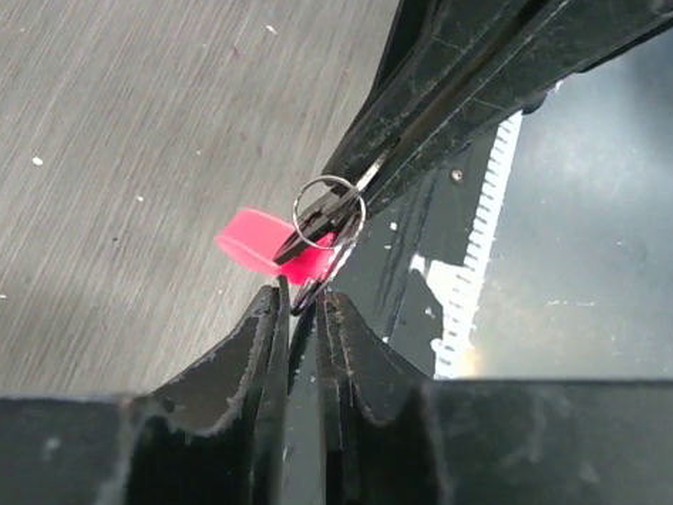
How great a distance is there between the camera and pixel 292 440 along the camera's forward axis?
369mm

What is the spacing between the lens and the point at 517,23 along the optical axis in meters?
0.11

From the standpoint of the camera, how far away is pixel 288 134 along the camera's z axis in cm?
39.4

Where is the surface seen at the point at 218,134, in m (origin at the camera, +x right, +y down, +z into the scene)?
(-0.080, -0.080, 0.371)

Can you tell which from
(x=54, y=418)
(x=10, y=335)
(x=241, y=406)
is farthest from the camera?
(x=10, y=335)

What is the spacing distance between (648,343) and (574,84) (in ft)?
0.83

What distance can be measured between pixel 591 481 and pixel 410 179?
101mm

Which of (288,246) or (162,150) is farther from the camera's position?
(162,150)

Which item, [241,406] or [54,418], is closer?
[54,418]

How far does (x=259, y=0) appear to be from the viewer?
395 millimetres

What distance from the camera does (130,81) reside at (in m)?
0.35

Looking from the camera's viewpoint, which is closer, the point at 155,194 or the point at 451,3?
the point at 451,3

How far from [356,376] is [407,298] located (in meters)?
0.34

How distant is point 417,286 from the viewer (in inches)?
16.71

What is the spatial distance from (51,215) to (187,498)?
1.033 feet

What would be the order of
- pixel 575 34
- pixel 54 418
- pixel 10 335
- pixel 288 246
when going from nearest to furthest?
pixel 54 418 → pixel 575 34 → pixel 288 246 → pixel 10 335

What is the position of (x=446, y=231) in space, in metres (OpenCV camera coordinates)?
(0.086, -0.017, 0.443)

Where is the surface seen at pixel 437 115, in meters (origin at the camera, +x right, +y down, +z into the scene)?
(0.022, -0.030, 0.121)

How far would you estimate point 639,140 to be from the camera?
0.56m

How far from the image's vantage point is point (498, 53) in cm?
11.1

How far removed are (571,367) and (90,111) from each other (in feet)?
1.40

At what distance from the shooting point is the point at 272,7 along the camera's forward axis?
39.9 cm

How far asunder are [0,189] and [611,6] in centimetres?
31.9
